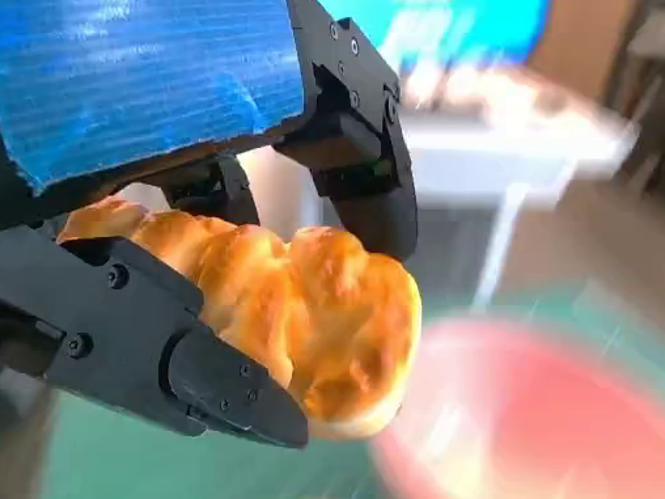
The distance between the camera and pixel (447,460) comes out to 35.9 centimeters.
The camera is separated from pixel (3,261) by 6.5 centimeters.
In this image, the depth of pixel (443,363) is roughly 39.4 centimeters.
Going straight from pixel (443,363) to pixel (254,338) covers 30.3 centimeters.
The estimated depth of pixel (62,271) from the camera is 7.2 centimeters.
The 3D distance between pixel (331,311) and pixel (647,474) comes to 30.0 centimeters.
distance from pixel (447,460) to pixel (62,271) is roughly 34.4 centimeters
Seen from the camera, pixel (254,338) lies at a depth of 11.7 centimeters.
